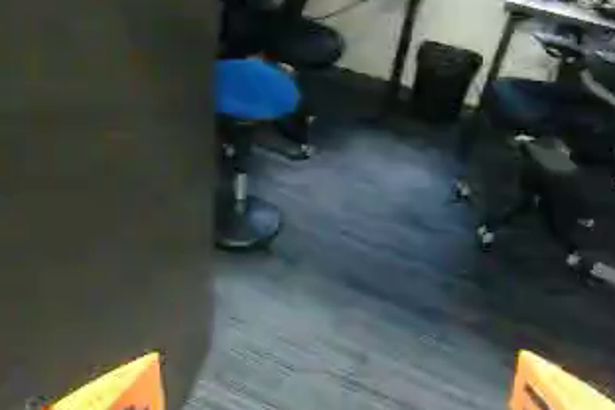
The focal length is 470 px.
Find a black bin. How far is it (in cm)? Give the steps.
Location: (448, 69)
Edges: (416, 77), (466, 90)
Size in pixels = √((466 − 416)² + (90 − 77)²) = 52 px
Real size ≈ 29.5 cm
Distance = focal length × real size / size in pixels = 470 × 29.5 / 52 = 266.6 cm
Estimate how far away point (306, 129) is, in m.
2.463
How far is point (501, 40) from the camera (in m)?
2.575
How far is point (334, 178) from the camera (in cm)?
214.0
